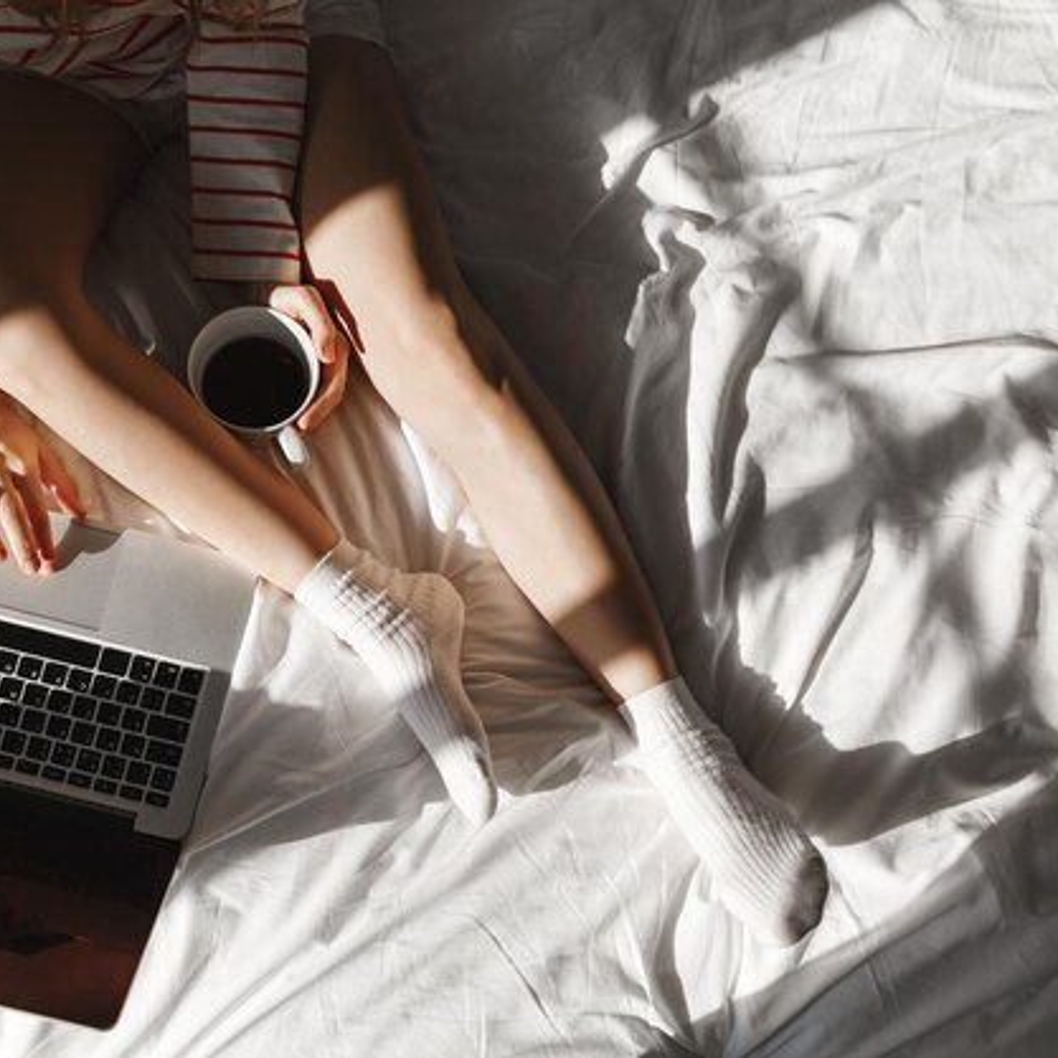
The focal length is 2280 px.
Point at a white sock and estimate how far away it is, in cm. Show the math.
Pixel: (409, 660)
Endpoints: (341, 541), (493, 808)
Apparent size = √((493 − 341)² + (808 − 541)²) = 307 px
Real size ≈ 21.0 cm
Depth = focal length × real size / apparent size = 2280 × 21.0 / 307 = 156.0 cm
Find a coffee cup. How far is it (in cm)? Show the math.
Pixel: (257, 374)
Endpoints: (219, 313), (305, 460)
Apparent size = √((305 − 219)² + (460 − 313)²) = 170 px
Real size ≈ 12.1 cm
Depth = focal length × real size / apparent size = 2280 × 12.1 / 170 = 162.3 cm
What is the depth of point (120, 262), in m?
1.697
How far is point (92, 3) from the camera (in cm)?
161.0
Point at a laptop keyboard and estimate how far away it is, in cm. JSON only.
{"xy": [3, 698], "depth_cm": 157.0}
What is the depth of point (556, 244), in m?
1.710
